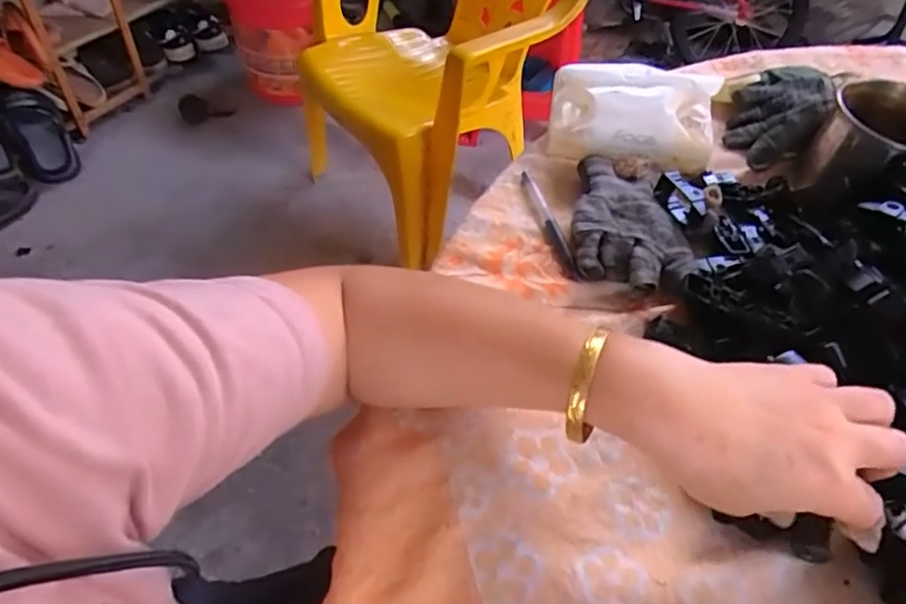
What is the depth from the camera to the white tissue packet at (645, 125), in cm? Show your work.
Edge pixels: (550, 108), (713, 126)
Real span across the line of sight ≈ 15.0 cm
Span in the image = √((713 - 550)² + (126 - 108)²) = 164 px
Focal length ≈ 620 px
Depth = focal length · real span / span in the image = 620 · 15.0 / 164 = 56.7 cm
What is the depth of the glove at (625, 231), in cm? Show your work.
Edge pixels: (595, 155), (596, 281)
Real span across the line of sight ≈ 9.9 cm
Span in the image = √((596 - 595)² + (281 - 155)²) = 126 px
Depth = focal length · real span / span in the image = 620 · 9.9 / 126 = 48.7 cm
